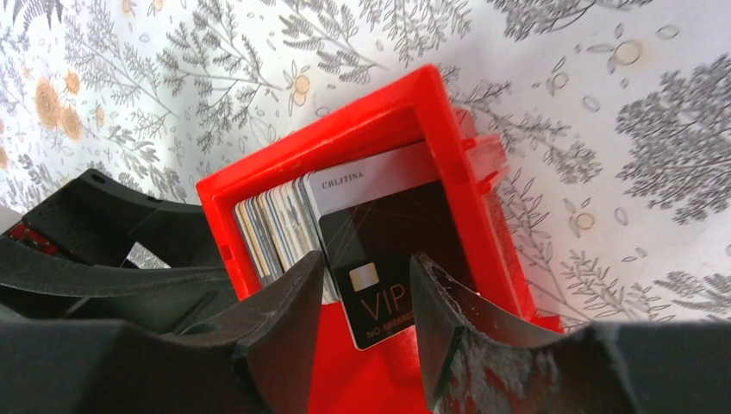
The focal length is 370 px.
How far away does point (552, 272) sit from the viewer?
0.181 metres

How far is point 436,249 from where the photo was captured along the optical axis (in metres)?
0.143

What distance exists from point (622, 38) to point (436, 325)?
14.3cm

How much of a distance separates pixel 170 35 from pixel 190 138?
0.073 m

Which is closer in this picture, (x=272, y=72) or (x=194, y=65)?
(x=272, y=72)

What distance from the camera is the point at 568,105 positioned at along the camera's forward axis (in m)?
0.163

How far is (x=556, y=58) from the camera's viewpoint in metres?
0.162

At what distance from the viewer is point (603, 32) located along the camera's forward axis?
0.499 feet

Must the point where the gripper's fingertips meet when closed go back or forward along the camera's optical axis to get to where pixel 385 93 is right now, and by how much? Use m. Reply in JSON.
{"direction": "back", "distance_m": 0.028}

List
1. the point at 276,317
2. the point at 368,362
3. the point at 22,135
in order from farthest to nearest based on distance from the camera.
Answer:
the point at 22,135 → the point at 368,362 → the point at 276,317

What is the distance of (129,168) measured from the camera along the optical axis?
320mm

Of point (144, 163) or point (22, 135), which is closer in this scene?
point (144, 163)

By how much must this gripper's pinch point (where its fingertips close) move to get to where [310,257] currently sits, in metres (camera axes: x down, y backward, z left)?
(-0.002, 0.020, 0.019)

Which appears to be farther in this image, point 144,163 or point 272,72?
point 144,163

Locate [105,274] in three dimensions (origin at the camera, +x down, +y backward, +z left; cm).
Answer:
(2.7, -16.0, 11.4)

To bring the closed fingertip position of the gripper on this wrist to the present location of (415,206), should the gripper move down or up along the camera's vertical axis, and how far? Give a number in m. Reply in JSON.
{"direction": "up", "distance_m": 0.020}

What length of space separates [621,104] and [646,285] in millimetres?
80

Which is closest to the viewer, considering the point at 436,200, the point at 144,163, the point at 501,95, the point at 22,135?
the point at 436,200

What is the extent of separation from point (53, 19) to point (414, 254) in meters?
0.395

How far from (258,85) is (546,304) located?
211mm

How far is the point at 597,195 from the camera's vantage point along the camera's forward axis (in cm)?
16.5

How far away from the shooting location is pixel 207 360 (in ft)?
0.150

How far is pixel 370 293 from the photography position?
0.459 feet

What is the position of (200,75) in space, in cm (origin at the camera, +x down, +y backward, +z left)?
(-9.5, -25.9, 11.8)

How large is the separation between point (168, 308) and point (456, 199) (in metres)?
0.142

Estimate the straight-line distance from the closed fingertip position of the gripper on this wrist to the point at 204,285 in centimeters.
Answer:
8.3

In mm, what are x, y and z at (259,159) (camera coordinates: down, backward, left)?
(-21, -152, 45)
